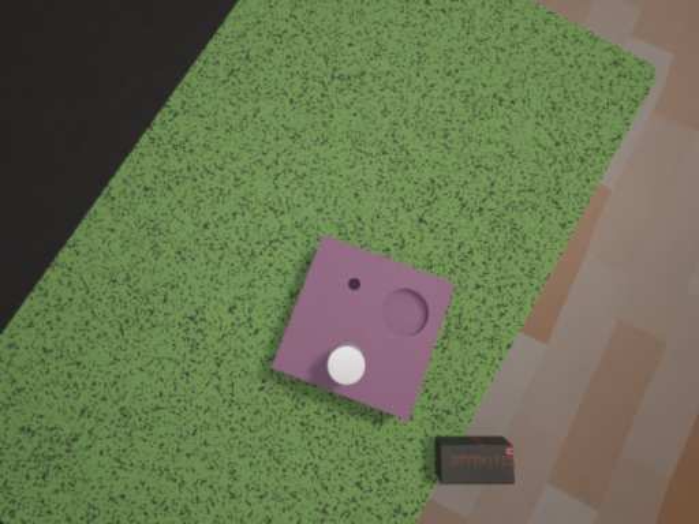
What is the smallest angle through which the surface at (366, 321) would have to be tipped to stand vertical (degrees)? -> 90°
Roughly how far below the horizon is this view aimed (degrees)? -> 83°
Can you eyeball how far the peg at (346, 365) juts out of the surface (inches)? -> 1 inch
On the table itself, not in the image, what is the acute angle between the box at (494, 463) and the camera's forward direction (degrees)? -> 90°
